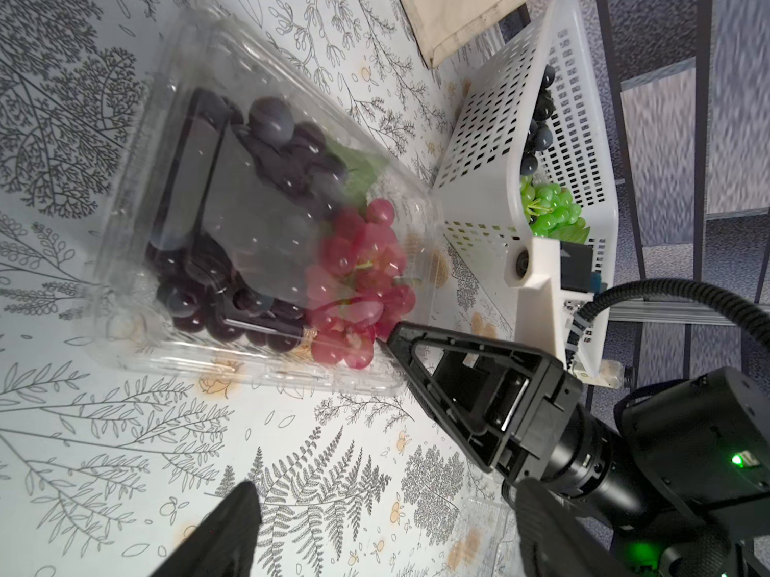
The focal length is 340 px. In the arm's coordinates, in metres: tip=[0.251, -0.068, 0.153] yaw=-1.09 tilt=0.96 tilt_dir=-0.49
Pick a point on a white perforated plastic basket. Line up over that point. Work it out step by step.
White perforated plastic basket: pixel (478, 181)
Going straight down, the gripper lands at: (191, 403)
Offset right in the picture ≈ 0.183 m
Offset up in the picture ≈ 0.138 m
Picture right, in the arm's axes = (cos(yaw), sin(yaw)) = (cos(-1.09), sin(-1.09)) = (0.462, -0.887)
Picture up, in the arm's axes = (-sin(yaw), cos(yaw)) = (0.887, 0.462)
Move = offset right × picture right + offset up × picture up = 0.183 × (0.462, -0.887) + 0.138 × (0.887, 0.462) = (0.207, -0.099) m
Target = tip + move = (0.251, -0.068) + (0.207, -0.099) = (0.458, -0.167) m
Length of the move = √(0.207² + (-0.099)²) = 0.229 m
Lined up before the move (within 0.02 m)? 0.229 ≥ 0.02, so no
